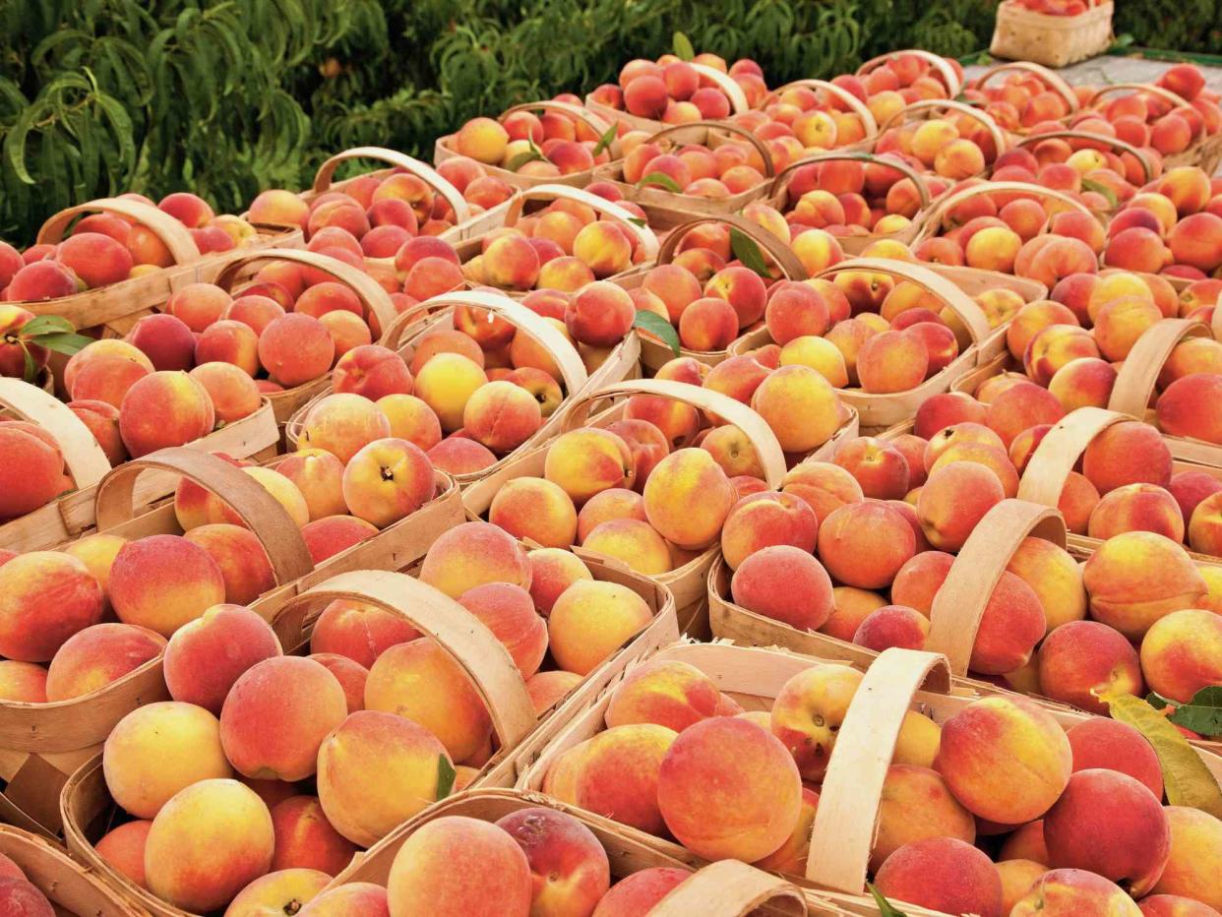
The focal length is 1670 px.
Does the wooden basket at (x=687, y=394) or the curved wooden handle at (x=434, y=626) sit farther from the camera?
The wooden basket

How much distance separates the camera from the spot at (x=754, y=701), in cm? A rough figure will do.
94 centimetres

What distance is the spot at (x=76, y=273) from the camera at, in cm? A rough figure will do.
137 centimetres

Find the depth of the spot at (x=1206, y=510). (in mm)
1097 millimetres

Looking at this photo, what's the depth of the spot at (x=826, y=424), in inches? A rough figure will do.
48 inches

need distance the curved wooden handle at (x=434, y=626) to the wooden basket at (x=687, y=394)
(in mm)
336 millimetres

